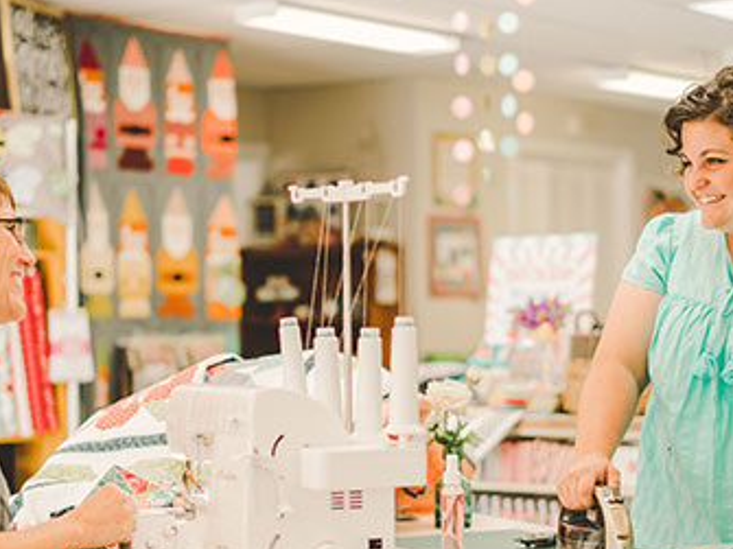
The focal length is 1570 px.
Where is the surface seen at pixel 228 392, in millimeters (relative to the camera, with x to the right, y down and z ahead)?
(-202, 173, 2296)

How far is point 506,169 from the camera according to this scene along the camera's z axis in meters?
9.56

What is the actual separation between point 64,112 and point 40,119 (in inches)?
19.5

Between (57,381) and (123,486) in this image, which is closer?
(123,486)

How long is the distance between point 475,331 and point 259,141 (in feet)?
5.63

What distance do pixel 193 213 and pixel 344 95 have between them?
2.15 metres

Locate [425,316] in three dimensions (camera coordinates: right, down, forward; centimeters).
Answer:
(34, 24, 896)

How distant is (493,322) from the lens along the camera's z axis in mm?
6171

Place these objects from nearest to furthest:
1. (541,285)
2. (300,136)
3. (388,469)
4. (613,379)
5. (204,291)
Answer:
(388,469)
(613,379)
(541,285)
(204,291)
(300,136)

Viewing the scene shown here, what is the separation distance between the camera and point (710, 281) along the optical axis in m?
2.57

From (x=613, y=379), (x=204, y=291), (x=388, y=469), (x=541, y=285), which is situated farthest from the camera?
(x=204, y=291)

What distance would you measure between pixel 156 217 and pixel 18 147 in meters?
1.14

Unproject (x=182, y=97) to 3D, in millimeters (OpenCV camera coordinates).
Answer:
(-828, -798, 7104)

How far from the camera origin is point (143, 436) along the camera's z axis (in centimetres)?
285

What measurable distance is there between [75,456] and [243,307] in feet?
19.4

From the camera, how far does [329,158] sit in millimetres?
9062

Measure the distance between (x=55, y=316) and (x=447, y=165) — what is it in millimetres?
3351

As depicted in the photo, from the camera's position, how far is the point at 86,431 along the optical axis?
2923 mm

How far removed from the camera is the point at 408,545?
9.81 ft

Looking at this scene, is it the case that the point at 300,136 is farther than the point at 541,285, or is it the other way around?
the point at 300,136

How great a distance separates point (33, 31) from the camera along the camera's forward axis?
645cm

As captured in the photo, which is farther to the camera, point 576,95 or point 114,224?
point 576,95

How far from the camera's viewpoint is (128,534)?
231 cm
